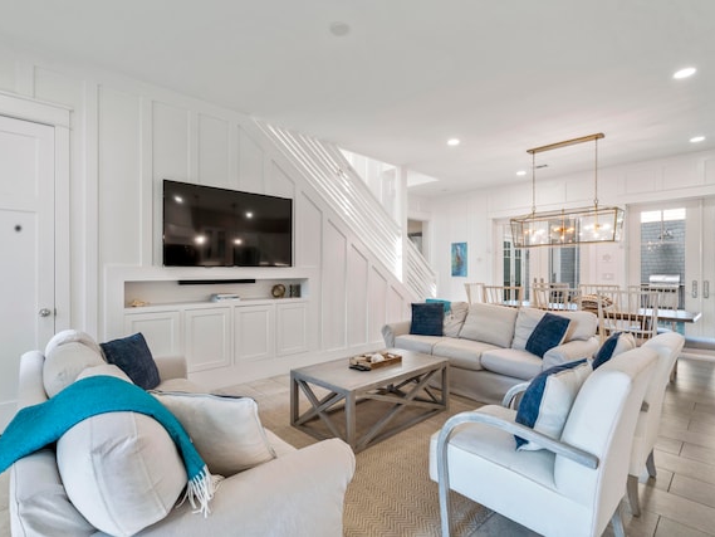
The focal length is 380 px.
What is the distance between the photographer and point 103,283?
331 cm

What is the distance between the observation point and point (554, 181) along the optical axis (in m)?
6.77

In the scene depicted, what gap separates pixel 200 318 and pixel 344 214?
98.9 inches

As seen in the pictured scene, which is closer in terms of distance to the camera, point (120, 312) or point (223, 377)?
point (120, 312)

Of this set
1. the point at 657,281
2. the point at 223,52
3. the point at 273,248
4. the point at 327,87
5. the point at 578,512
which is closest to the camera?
the point at 578,512

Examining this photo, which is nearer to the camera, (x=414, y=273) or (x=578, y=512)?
(x=578, y=512)

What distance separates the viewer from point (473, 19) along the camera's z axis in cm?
258

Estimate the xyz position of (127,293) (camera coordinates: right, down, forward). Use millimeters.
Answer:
(-2224, 244, 3637)

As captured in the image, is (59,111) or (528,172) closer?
(59,111)

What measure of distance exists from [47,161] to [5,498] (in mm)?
2406

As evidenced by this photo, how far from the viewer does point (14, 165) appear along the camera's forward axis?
2903 mm

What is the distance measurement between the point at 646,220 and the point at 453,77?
453 centimetres

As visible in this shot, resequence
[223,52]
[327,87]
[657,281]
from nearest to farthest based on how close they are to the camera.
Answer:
[223,52] → [327,87] → [657,281]

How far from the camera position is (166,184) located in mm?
3604

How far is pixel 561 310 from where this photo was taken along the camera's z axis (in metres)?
5.00

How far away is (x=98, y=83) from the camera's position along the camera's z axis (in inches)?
129

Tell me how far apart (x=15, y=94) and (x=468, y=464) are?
4017 millimetres

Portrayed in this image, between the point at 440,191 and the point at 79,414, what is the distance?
7.77m

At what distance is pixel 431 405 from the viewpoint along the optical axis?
3382 millimetres

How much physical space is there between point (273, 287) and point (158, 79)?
2.45 metres

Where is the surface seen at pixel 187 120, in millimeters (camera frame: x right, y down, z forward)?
(-1715, -1499, 3806)

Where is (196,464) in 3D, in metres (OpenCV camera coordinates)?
(-0.47, 0.57, 1.09)

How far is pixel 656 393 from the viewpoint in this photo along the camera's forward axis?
1.94 metres
